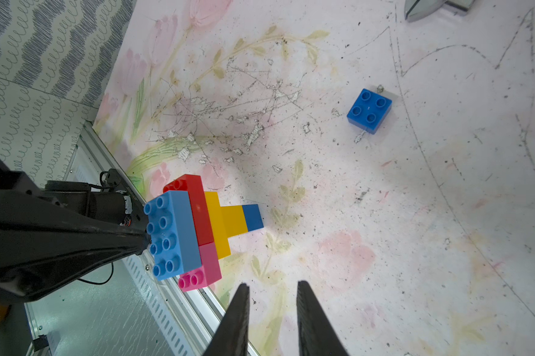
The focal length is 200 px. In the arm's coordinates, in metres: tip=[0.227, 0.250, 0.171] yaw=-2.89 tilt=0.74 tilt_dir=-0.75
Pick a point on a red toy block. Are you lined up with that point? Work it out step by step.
Red toy block: pixel (199, 226)
Where the gripper would land if lowered vertically: (331, 243)
Gap right in the picture ≈ -0.099 m
Gap up in the picture ≈ 0.021 m
Picture right, in the arm's axes = (cos(yaw), sin(yaw)) = (cos(-2.89), sin(-2.89)) = (-0.969, -0.249)
Picture up, in the arm's axes = (-sin(yaw), cos(yaw)) = (0.249, -0.969)
Move = gap right * picture right + gap up * picture up = -0.099 * (-0.969, -0.249) + 0.021 * (0.249, -0.969) = (0.101, 0.004) m
Goal = tip + move = (0.227, 0.250) + (0.101, 0.004) = (0.328, 0.254) m
Distance to move = sqrt(0.101^2 + 0.004^2) = 0.101 m
Lined up (within 0.02 m)? 0.101 >= 0.02, so no
